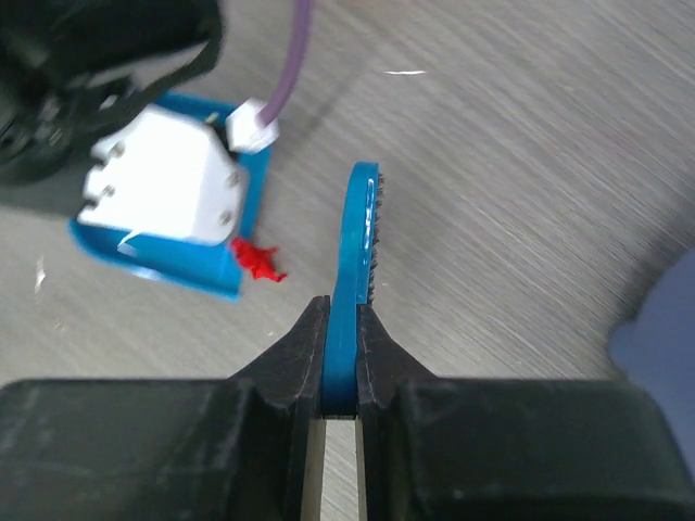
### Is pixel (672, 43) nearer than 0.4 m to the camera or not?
yes

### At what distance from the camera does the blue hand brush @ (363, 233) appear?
0.158 m

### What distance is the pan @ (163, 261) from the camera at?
0.293 m

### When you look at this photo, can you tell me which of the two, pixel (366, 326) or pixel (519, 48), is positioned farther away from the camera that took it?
pixel (519, 48)

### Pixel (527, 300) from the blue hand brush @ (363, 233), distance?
0.179 m

